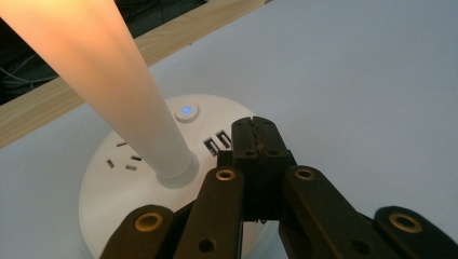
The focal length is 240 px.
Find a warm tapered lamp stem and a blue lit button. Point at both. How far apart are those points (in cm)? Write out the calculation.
Warm tapered lamp stem: pixel (130, 91), depth: about 7.1 cm
Blue lit button: pixel (186, 110), depth: about 15.4 cm
Difference across the image: about 0.2 cm
Depth difference = 15.4 - 7.1 = 8.3 cm
Distance = sqrt(difference across the image^2 + depth difference^2) = sqrt(0.2^2 + 8.3^2) = 8.3 cm
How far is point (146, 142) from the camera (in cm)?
9.3
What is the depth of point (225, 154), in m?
0.094
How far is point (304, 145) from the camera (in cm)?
16.4
